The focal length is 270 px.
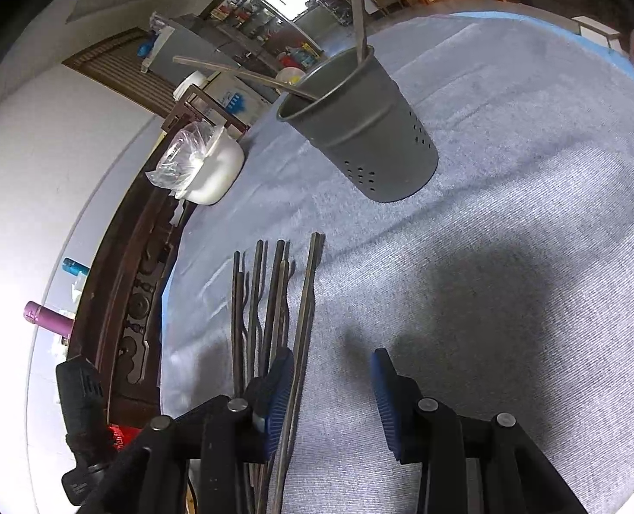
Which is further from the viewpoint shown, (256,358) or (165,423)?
(256,358)

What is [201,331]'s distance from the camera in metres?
0.318

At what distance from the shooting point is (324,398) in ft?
0.505

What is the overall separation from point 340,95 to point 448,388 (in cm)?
16.0

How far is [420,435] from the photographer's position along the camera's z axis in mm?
64

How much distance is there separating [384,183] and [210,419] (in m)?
0.170

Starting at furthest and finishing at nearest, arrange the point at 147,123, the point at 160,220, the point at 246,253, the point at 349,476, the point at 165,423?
1. the point at 147,123
2. the point at 160,220
3. the point at 246,253
4. the point at 349,476
5. the point at 165,423

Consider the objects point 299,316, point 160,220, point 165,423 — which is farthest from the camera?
point 160,220

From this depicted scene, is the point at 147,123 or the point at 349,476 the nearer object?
the point at 349,476

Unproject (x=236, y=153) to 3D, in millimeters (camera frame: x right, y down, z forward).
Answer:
(-162, -209, 489)

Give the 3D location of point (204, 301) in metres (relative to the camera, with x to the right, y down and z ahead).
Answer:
(-0.158, 0.059, 0.347)

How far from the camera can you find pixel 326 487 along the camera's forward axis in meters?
0.118

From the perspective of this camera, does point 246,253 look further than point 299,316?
Yes

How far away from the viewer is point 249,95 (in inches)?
80.61

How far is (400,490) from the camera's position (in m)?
0.092

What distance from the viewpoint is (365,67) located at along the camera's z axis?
113 mm

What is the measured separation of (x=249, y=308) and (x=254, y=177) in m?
0.254

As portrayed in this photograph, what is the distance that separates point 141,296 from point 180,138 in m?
0.350

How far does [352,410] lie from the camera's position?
137mm

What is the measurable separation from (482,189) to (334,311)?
0.130 metres

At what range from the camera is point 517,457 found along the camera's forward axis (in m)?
0.044

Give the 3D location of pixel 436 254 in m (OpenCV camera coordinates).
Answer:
(0.071, -0.003, 0.148)

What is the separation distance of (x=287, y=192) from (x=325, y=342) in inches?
7.74
